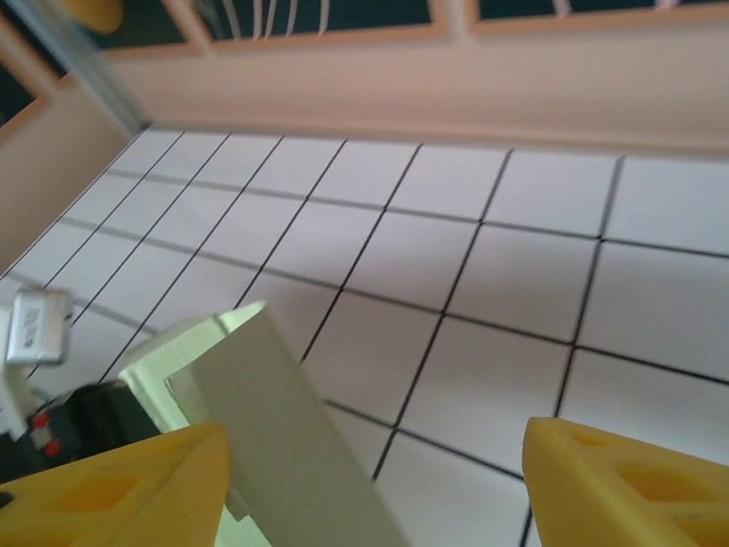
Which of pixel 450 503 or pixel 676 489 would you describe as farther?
pixel 450 503

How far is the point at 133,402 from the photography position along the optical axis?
0.252 m

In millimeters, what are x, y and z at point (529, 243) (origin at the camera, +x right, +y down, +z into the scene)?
(140, -30, 382)

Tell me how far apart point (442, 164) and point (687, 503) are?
439 millimetres

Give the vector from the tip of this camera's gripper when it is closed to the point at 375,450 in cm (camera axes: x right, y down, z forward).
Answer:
(0.6, 8.9, 22.7)

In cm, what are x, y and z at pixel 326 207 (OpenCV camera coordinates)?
(-4.1, -7.6, 48.8)

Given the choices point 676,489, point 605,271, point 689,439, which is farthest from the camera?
point 605,271

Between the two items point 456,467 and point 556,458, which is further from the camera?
point 456,467

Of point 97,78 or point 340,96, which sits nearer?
point 340,96

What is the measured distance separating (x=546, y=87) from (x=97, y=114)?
2.302ft

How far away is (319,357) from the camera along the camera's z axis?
1.249 feet

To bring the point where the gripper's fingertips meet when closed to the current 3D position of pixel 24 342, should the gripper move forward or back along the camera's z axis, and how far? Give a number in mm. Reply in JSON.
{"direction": "forward", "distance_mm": 141}

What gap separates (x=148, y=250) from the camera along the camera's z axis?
543mm

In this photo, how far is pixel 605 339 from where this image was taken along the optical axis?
0.316 meters

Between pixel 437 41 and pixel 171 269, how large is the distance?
1.218ft

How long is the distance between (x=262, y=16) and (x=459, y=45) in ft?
0.757

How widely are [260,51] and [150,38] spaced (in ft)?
0.622

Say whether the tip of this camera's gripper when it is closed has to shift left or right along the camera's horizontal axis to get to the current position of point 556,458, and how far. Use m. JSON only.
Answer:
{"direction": "right", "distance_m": 0.031}

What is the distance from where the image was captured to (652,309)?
319 millimetres

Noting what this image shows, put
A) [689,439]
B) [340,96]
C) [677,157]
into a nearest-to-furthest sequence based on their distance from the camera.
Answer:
[689,439], [677,157], [340,96]

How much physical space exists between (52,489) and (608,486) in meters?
0.081

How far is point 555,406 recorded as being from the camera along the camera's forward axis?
0.988 feet

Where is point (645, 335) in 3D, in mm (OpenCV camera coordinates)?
(195, 40, 310)

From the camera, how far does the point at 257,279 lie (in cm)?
45.6

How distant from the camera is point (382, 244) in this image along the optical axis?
1.420 feet

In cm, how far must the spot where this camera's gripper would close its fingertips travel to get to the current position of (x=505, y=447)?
23.5

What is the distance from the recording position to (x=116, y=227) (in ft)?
1.951
